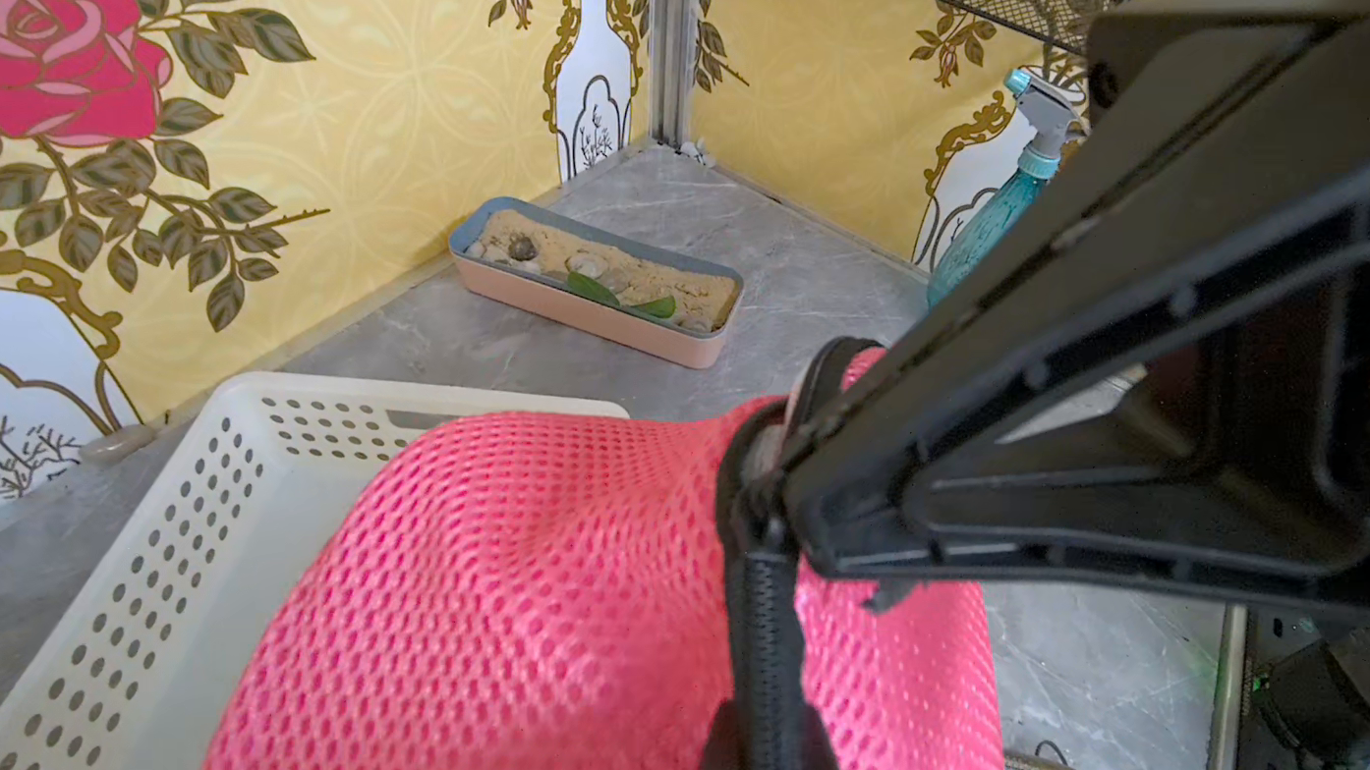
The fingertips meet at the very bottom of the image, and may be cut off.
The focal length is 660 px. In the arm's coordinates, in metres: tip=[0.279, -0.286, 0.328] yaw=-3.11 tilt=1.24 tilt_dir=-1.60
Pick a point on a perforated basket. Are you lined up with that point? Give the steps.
Perforated basket: at (114, 612)
Spot straight below the gripper: (756, 740)
Error right in the picture ≈ -0.290 m
Error up in the picture ≈ 0.122 m
Picture right, in the arm's axes = (cos(yaw), sin(yaw)) = (cos(-3.11), sin(-3.11)) = (-1.000, -0.032)
Picture up, in the arm's axes = (-sin(yaw), cos(yaw)) = (0.032, -1.000)
Move = error right × picture right + error up × picture up = -0.290 × (-1.000, -0.032) + 0.122 × (0.032, -1.000) = (0.294, -0.113) m
Goal = tip + move = (0.279, -0.286) + (0.294, -0.113) = (0.573, -0.399) m
Distance to move = √(0.294² + (-0.113)²) = 0.315 m
Lined up (within 0.02 m)? 0.315 ≥ 0.02, so no
